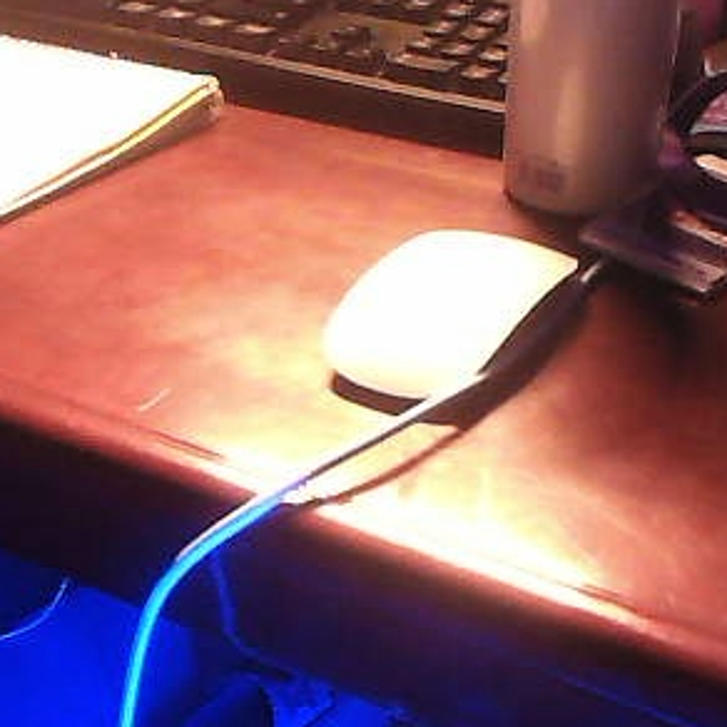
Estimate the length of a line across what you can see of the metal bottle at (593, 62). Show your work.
Actual span: about 6.4 cm
Endpoints: (509, 58), (674, 67)
Apparent span = sqrt((674 - 509)^2 + (67 - 58)^2) = 165 px
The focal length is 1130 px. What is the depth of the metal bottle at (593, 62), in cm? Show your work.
Depth = focal length * actual span / apparent span = 1130 * 6.4 / 165 = 43.8 cm
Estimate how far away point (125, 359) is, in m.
0.372
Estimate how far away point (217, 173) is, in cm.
49.5
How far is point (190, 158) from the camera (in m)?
0.507
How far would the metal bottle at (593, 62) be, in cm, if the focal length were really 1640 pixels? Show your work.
Depth = focal length * actual span / apparent span = 1640 * 6.4 / 165 = 63.6 cm
